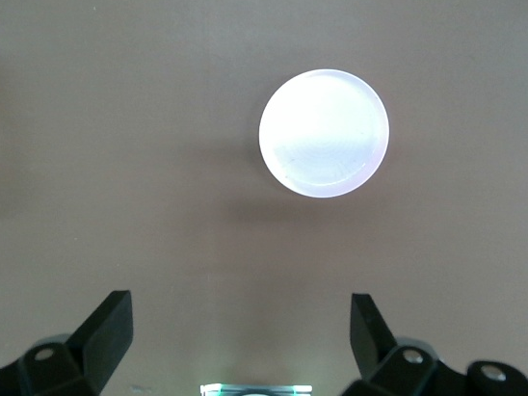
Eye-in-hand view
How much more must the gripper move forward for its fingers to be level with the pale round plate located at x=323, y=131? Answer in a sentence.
Along the gripper's pointing direction, the pale round plate located at x=323, y=131 lies ahead of the fingertips by 0.393 metres.

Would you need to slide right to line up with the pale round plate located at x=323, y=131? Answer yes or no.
Yes

